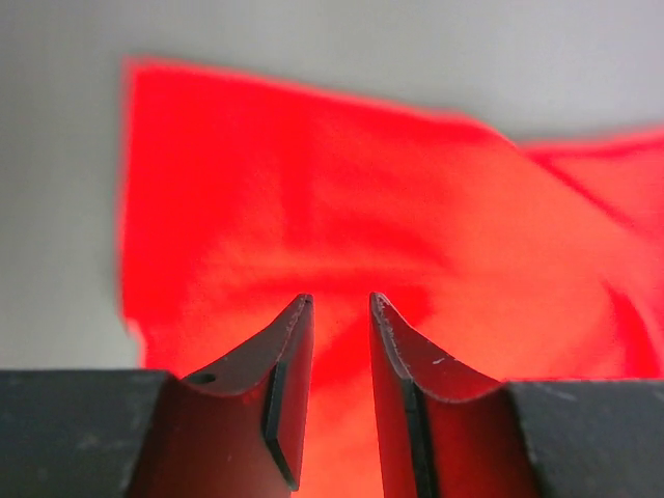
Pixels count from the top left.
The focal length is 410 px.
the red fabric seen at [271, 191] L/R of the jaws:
left
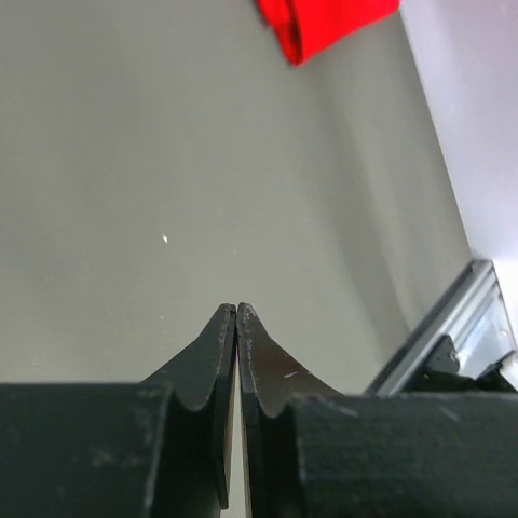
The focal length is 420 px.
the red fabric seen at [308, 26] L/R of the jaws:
right
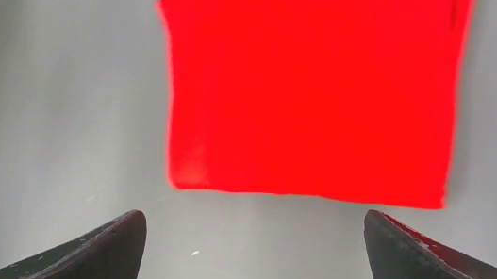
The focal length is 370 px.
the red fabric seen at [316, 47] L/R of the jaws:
right
